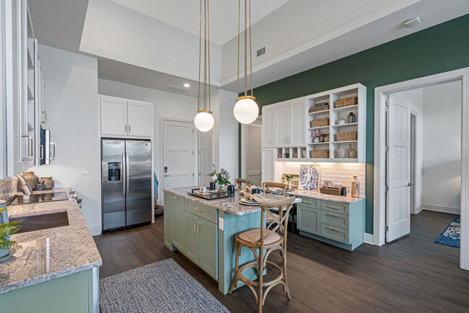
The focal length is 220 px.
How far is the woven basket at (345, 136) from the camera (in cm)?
369.8
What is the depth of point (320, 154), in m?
4.023
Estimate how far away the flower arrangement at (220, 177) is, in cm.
284.6
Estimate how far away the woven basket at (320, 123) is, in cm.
400.8
